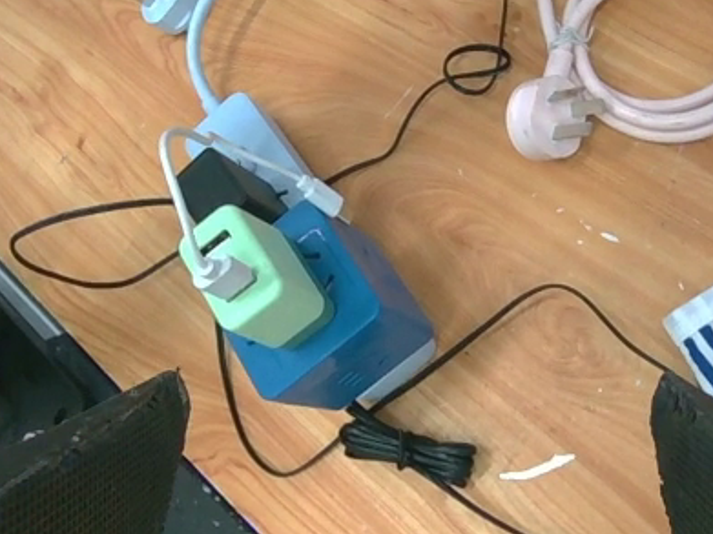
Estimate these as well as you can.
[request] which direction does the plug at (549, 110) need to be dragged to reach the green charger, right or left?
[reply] left
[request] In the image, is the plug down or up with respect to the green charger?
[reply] up
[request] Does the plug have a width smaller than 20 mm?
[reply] no
